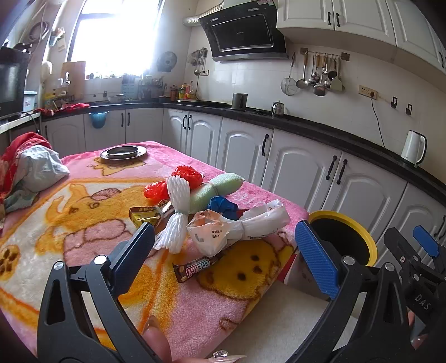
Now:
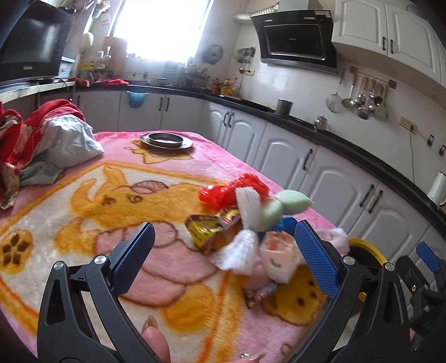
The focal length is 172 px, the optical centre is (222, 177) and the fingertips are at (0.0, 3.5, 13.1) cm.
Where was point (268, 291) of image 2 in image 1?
[199, 266]
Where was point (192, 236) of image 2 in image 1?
[135, 226]
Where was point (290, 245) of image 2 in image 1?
[217, 221]
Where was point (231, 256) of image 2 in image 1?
[162, 237]
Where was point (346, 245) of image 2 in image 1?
[284, 215]
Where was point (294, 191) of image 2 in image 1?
[227, 174]
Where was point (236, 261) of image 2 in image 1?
[165, 240]
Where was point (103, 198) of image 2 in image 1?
[69, 209]
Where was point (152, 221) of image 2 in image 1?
[106, 220]
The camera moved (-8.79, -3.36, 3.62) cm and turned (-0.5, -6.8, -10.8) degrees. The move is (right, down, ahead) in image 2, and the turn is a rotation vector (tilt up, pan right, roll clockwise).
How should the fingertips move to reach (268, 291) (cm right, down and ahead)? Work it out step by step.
In image 1: (199, 266)
Lens distortion: too large to triangulate
Depth ≈ 18.4 cm
Right of the camera ≈ 5.9 cm
Down from the camera ≈ 14.9 cm
From the fingertips = (right, down, depth) − fingertips = (5.9, 14.9, 18.4) − (0.0, 3.5, 13.1) = (5.9, 11.4, 5.3) cm
Is that point where the fingertips would close? no
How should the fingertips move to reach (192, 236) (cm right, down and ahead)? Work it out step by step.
In image 1: (135, 226)
Lens distortion: too large to triangulate
Depth ≈ 25.0 cm
Right of the camera ≈ -4.6 cm
Down from the camera ≈ 9.0 cm
From the fingertips = (right, down, depth) − fingertips = (-4.6, 9.0, 25.0) − (0.0, 3.5, 13.1) = (-4.6, 5.5, 11.9) cm
Is that point where the fingertips would close? no
